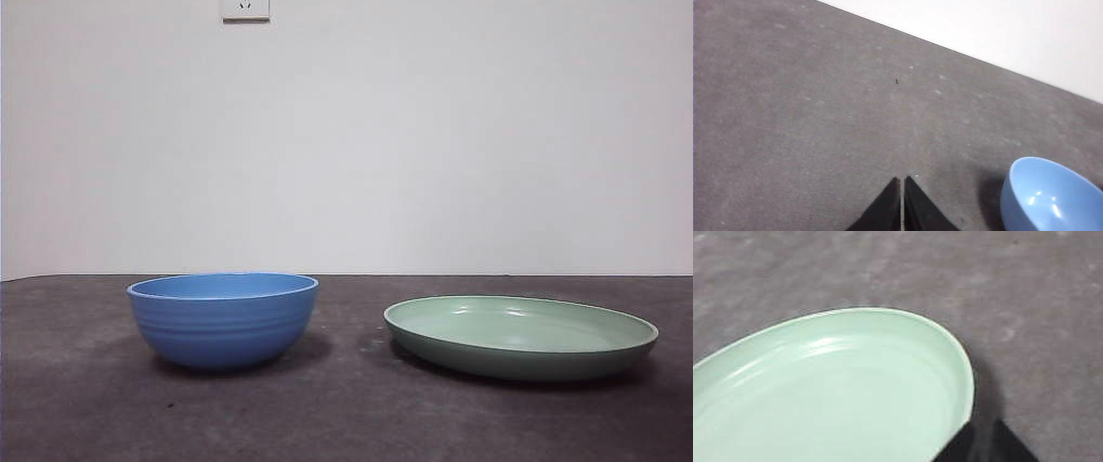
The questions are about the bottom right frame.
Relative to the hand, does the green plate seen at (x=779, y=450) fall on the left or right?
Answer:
Looks like left.
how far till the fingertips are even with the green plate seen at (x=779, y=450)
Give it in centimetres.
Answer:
15.4cm or so.
